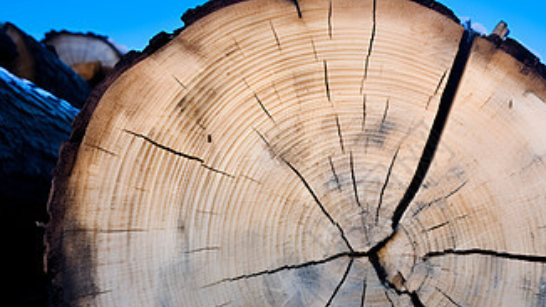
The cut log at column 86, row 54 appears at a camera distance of 278 centimeters.
